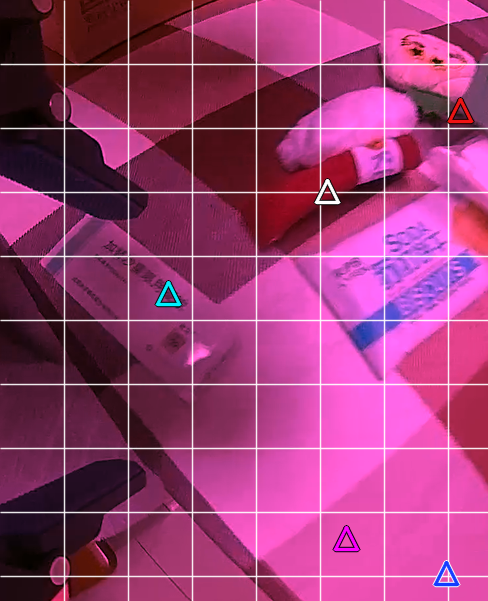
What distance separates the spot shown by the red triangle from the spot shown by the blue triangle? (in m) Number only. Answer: 0.200
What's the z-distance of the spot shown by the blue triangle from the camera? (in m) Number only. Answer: 0.112
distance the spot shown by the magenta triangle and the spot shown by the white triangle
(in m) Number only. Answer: 0.131
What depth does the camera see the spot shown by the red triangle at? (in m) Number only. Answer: 0.158
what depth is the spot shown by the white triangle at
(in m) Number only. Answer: 0.155
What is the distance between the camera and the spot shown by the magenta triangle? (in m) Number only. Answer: 0.119
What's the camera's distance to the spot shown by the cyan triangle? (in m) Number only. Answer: 0.154
